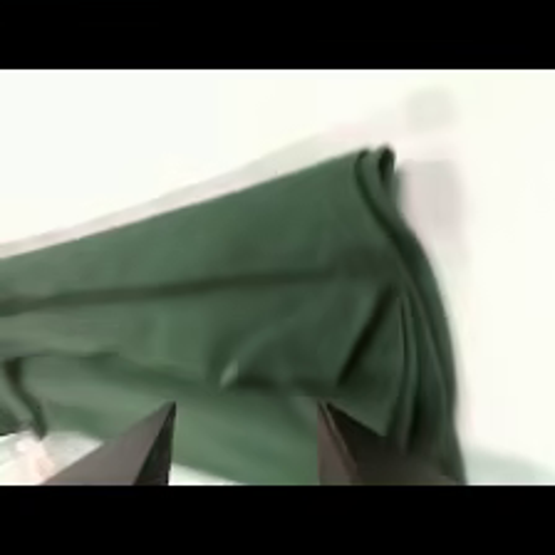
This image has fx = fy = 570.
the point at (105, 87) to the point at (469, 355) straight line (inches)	9.7
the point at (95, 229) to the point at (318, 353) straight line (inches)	8.0
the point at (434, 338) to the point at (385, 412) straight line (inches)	1.7
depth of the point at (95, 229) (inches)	15.4
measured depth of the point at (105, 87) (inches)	12.9
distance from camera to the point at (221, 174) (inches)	11.0
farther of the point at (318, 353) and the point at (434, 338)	point at (318, 353)
